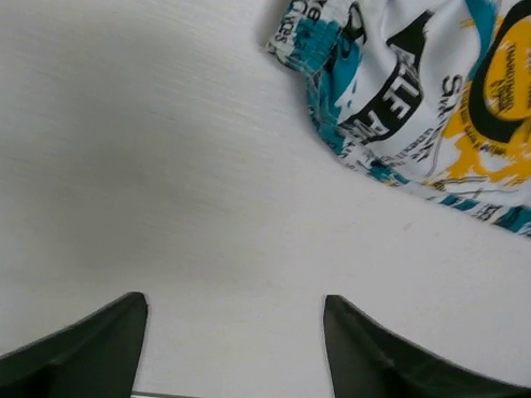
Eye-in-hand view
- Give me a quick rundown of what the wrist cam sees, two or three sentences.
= A plain, pale surface fills most of the view, with a piece of printed fabric in the upper right running out of frame. The fabric is white, teal, black and yellow with some lettering on it. Two dark gripper fingers show at the bottom edge, with nothing between them.
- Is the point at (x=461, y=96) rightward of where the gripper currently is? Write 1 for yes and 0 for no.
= 1
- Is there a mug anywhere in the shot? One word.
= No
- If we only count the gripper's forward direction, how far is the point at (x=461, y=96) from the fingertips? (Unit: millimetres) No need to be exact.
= 100
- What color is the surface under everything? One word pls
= White
